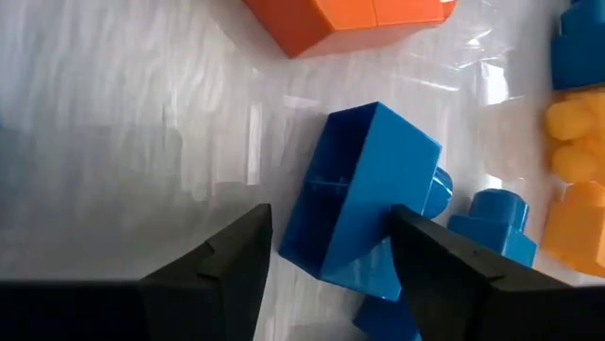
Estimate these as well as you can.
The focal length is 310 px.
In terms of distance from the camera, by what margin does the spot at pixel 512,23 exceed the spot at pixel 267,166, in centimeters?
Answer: About 8 cm further away.
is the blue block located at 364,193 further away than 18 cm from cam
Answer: no
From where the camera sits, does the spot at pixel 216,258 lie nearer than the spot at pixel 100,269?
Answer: yes
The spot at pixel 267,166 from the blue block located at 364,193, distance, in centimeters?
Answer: I get 4 cm.
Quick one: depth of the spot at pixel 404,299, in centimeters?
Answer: Looks like 13 cm.
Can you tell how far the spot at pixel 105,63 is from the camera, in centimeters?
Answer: 9 cm.
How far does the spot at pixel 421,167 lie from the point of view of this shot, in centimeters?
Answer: It's roughly 11 cm from the lens.
